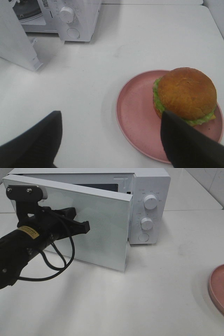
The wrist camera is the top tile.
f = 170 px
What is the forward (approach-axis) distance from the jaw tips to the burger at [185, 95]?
6.8 inches
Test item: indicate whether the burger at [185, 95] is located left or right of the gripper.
Right
